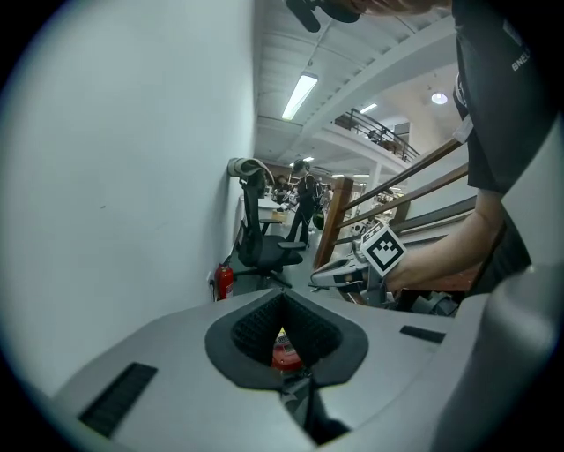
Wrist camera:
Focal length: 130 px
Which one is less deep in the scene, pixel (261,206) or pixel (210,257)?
Pixel (210,257).

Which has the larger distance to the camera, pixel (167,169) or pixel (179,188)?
Pixel (179,188).

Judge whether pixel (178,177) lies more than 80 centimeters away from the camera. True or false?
False.

